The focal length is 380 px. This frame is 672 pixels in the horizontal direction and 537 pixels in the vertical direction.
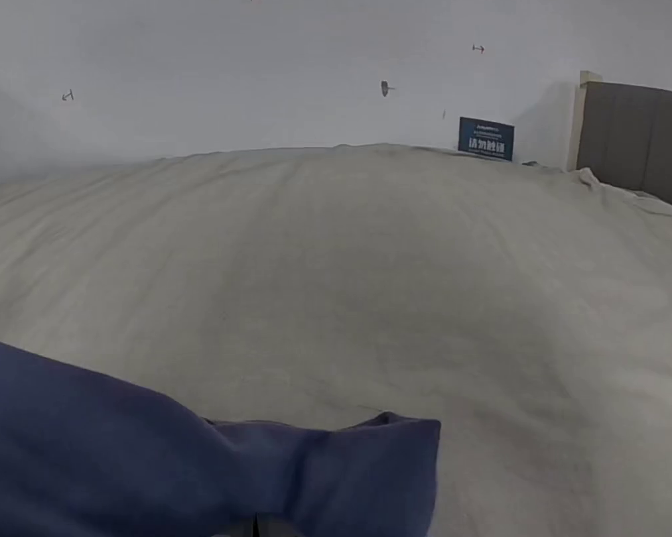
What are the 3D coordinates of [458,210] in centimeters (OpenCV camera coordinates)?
(14.9, -7.4, 45.2)

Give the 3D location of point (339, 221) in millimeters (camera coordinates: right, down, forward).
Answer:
(4, -49, 392)

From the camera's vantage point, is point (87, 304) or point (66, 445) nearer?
point (66, 445)

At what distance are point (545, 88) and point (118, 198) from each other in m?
1.197

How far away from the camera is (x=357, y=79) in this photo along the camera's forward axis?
102.2 cm

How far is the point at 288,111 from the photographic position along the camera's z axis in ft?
3.459

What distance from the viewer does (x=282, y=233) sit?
35.5 cm

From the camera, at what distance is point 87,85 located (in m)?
0.969

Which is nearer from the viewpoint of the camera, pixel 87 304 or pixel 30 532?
pixel 30 532

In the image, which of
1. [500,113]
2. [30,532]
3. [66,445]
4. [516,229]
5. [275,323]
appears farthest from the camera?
[500,113]

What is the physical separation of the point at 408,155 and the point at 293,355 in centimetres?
77.5

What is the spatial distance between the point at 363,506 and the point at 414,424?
39mm

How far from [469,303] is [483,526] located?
165mm

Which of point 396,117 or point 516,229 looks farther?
point 396,117

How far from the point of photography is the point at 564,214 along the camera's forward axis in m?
0.504

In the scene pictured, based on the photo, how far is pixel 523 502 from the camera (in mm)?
123

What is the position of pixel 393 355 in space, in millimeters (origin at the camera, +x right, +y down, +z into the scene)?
(32, 47, 204)

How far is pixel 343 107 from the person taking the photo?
1054mm

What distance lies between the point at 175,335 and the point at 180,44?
1.089 m

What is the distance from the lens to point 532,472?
137mm

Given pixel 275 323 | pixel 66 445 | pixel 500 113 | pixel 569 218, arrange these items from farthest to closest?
pixel 500 113, pixel 569 218, pixel 275 323, pixel 66 445

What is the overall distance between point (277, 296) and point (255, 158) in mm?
607

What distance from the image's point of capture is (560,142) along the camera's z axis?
107.7cm
